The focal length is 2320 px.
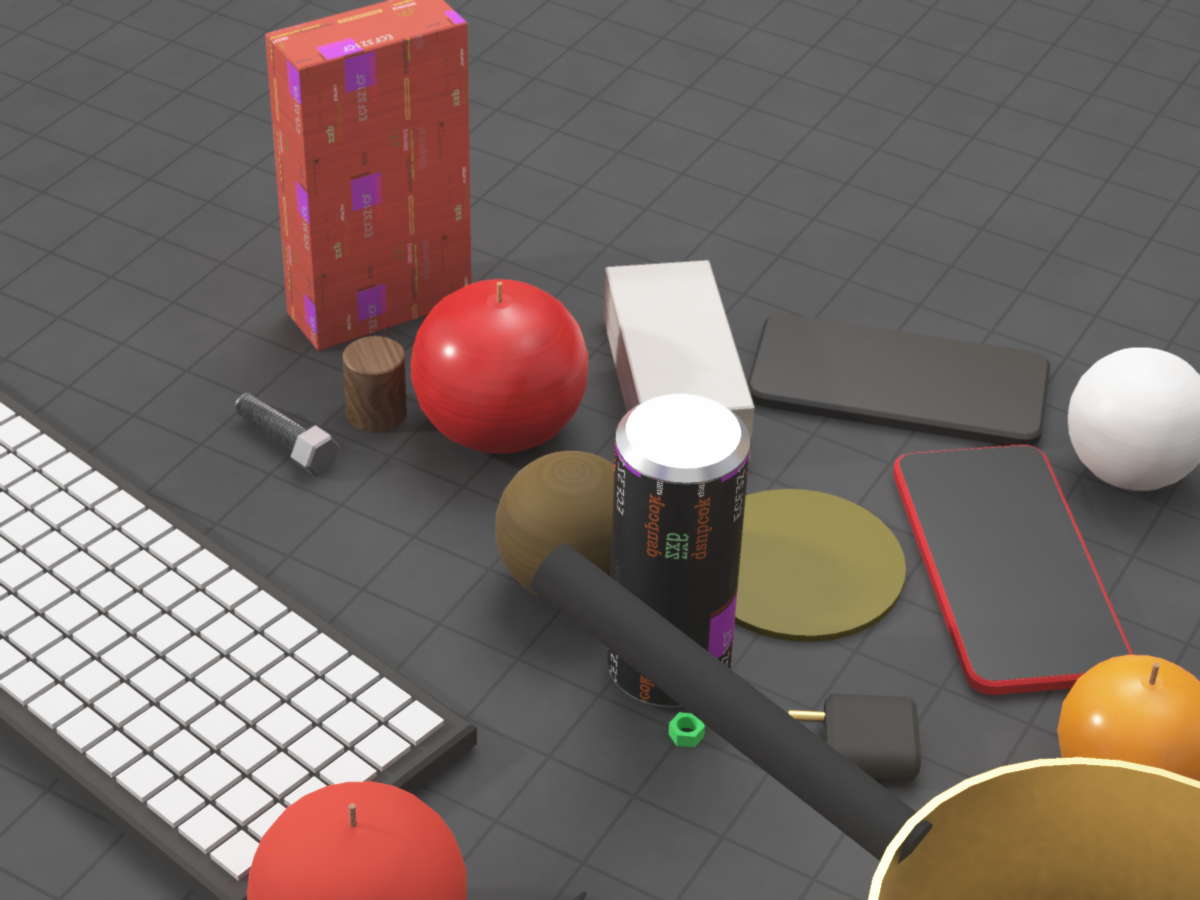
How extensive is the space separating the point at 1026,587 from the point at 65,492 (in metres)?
0.43

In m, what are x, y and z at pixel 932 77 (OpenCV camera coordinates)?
(0.197, -0.221, 1.373)

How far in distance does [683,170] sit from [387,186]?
9.00 inches

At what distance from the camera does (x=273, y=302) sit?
1189mm

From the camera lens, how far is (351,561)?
41.09 inches

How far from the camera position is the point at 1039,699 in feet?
3.24

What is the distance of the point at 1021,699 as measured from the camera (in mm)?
989

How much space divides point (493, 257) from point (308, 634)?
1.008 ft

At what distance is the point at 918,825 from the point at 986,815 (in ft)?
0.13

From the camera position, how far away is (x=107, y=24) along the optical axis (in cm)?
139.6

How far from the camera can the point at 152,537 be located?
102.8 centimetres

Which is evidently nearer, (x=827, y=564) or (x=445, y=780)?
(x=445, y=780)

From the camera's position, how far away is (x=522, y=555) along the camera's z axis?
3.253 feet

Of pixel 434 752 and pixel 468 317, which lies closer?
pixel 434 752

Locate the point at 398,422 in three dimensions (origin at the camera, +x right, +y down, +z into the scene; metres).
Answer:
(-0.097, -0.013, 1.115)

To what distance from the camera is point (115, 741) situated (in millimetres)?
935

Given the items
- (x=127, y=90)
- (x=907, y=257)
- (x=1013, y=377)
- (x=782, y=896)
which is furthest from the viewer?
(x=127, y=90)
